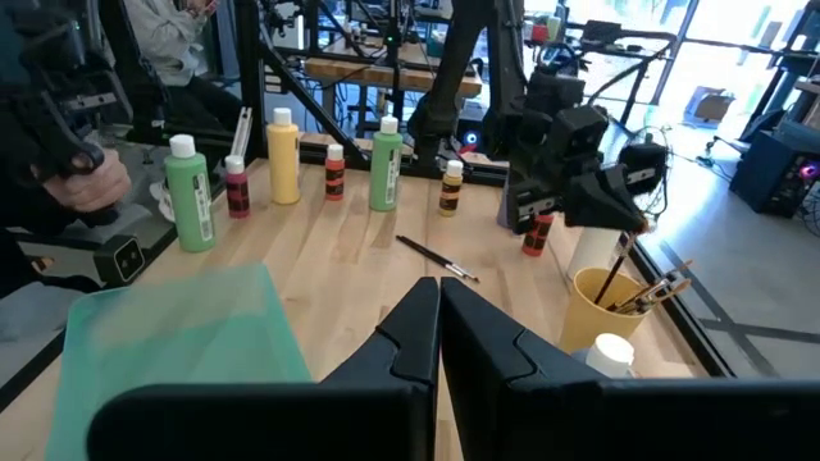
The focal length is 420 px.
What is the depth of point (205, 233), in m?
0.590
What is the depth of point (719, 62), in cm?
412.3
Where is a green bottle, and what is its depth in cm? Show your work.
Pixel: (186, 170)
Edges: (180, 134), (198, 251)
Size in the image = √((198 - 180)² + (251 - 134)²) = 118 px
Actual size ≈ 16.3 cm
Depth = focal length · actual size / size in the image = 420 · 16.3 / 118 = 58.0 cm
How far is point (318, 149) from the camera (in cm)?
92.0
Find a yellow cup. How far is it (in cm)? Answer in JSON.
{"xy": [591, 320], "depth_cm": 43.2}
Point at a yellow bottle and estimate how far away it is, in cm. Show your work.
Pixel: (283, 132)
Edges: (281, 108), (286, 203)
Size in the image = √((286 - 281)² + (203 - 108)²) = 95 px
Actual size ≈ 16.2 cm
Depth = focal length · actual size / size in the image = 420 · 16.2 / 95 = 71.6 cm
